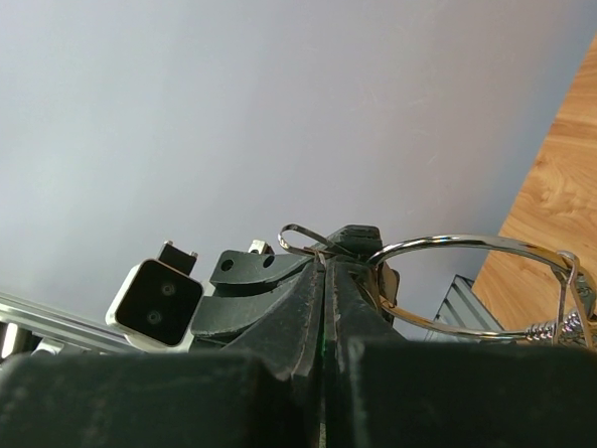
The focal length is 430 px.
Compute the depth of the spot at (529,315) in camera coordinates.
Close to 48 cm.
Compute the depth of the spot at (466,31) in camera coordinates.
Close to 58 cm.
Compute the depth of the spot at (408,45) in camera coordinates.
Close to 59 cm.
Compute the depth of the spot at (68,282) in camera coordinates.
Close to 72 cm.
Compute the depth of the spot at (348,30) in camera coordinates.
Close to 59 cm.
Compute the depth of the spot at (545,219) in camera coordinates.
Close to 50 cm.
